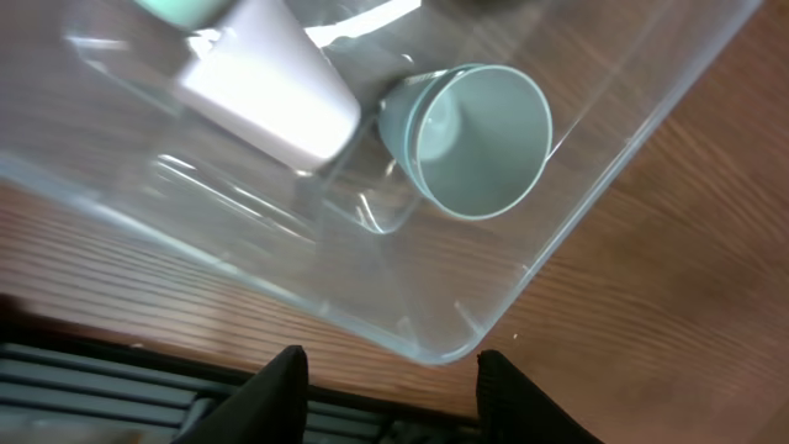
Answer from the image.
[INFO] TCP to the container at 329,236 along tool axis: 8.2in
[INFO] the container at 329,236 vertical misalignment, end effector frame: 3.0in down
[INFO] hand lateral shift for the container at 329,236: 2.1in to the left
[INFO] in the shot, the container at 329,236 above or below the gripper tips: above
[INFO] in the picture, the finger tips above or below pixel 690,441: above
